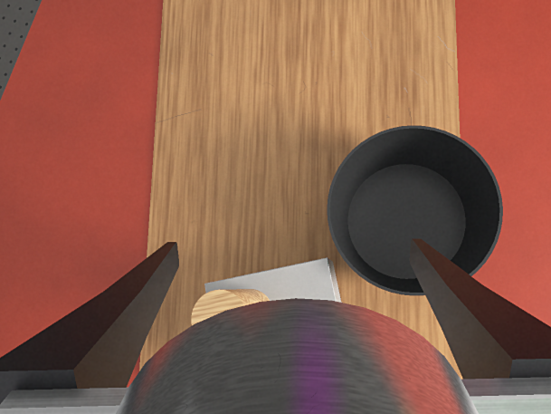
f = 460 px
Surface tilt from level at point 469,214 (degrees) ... 72
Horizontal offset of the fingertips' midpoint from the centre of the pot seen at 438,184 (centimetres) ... 6.3
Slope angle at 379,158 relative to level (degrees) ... 76
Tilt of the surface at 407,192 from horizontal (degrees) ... 0
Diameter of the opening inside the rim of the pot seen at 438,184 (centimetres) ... 9.8
